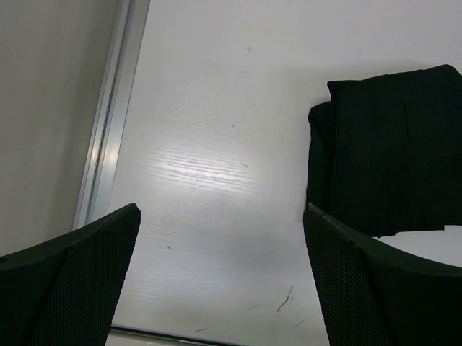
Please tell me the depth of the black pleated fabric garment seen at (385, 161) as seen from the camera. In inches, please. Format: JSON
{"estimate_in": 14.7}

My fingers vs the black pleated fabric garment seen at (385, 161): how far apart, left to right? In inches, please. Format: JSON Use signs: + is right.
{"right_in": 8.3}

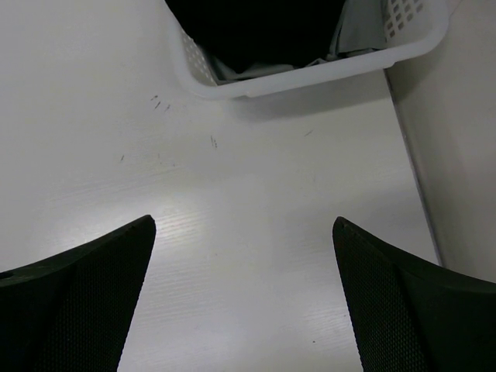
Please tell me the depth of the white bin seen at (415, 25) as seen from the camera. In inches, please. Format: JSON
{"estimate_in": 12.1}

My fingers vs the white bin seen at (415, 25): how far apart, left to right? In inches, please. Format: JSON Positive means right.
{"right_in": 6.6}

